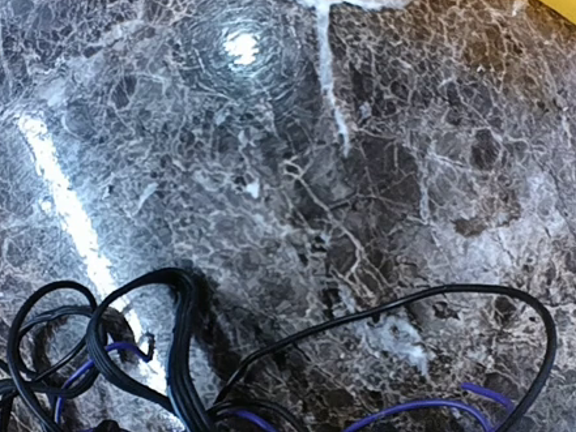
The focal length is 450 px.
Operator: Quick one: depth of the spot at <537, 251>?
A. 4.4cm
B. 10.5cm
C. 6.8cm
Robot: B
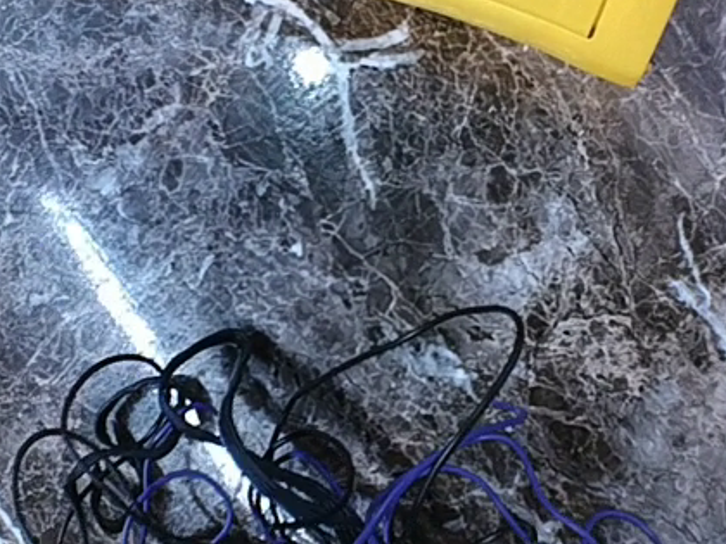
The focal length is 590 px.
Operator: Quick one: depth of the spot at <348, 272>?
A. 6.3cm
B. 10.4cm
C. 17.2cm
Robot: C
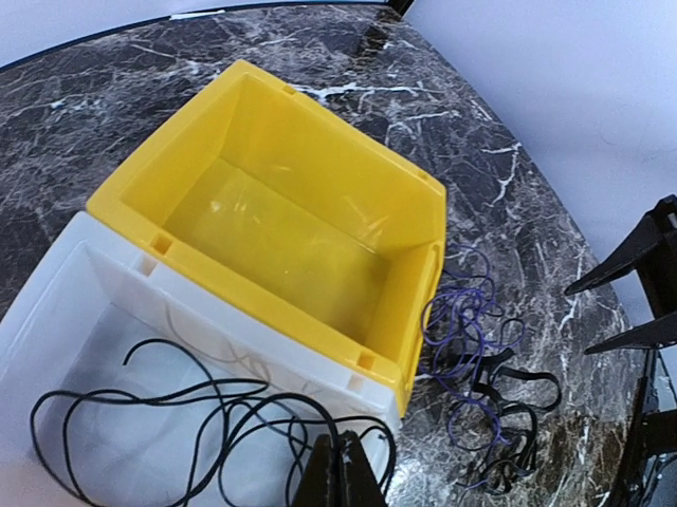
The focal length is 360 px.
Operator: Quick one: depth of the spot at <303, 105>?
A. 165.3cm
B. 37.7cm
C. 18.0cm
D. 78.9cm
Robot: C
